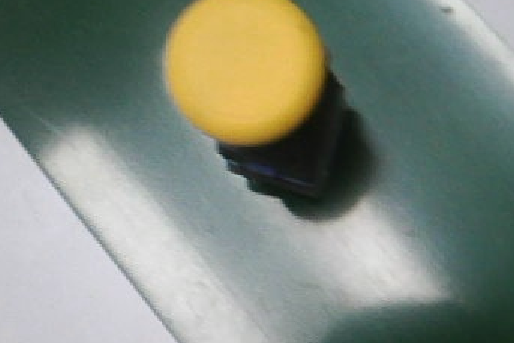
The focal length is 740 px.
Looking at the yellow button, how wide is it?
3.8 cm.
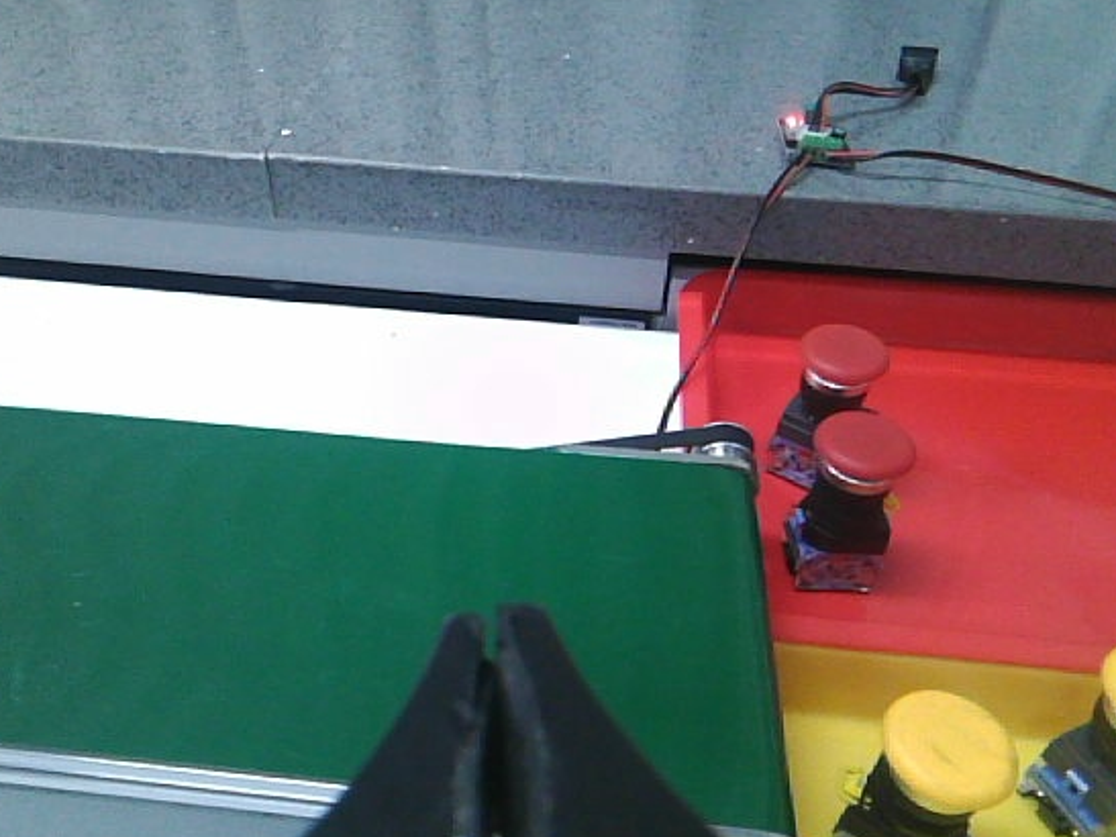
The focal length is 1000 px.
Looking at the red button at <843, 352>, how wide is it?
3.6 cm.
